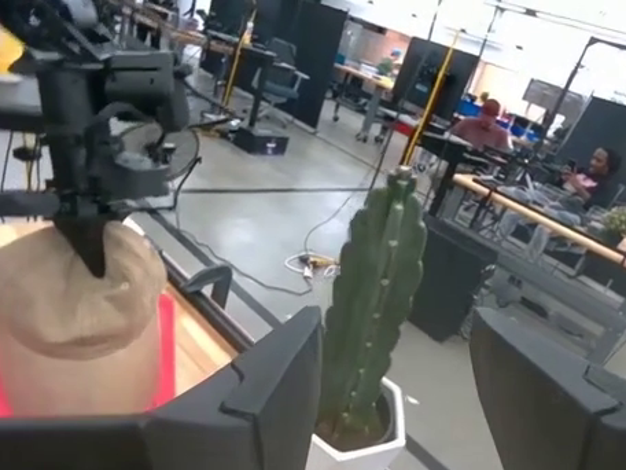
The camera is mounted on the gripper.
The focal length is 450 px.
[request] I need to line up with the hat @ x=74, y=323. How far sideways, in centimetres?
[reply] 28.3 centimetres to the left
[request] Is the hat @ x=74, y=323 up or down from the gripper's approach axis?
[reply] down
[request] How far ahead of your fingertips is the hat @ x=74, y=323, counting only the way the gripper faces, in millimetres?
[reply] approx. 274 millimetres
